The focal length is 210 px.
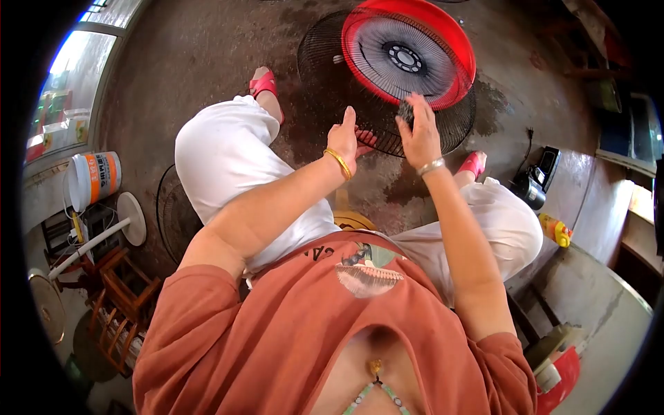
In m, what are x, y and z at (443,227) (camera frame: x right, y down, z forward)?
(0.167, 0.029, 0.338)

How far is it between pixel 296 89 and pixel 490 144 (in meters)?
0.776

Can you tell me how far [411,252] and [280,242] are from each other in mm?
267

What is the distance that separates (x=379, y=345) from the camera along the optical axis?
0.636 feet

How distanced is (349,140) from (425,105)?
15.9 cm

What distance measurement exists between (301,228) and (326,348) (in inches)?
10.03

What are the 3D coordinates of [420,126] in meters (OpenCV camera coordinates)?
(0.125, -0.142, 0.326)

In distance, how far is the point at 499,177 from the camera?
729 mm

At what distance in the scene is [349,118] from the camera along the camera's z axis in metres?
0.346

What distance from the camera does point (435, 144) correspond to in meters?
0.332

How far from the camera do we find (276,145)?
27.37 inches

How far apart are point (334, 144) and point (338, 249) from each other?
163 mm

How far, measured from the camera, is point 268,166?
33.1cm

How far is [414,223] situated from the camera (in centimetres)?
80.1

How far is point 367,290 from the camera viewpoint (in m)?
0.243

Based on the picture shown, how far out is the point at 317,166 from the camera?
0.307 metres

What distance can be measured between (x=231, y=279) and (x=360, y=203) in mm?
602

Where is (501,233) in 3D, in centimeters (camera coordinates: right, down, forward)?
(29.2, 4.4, 32.0)
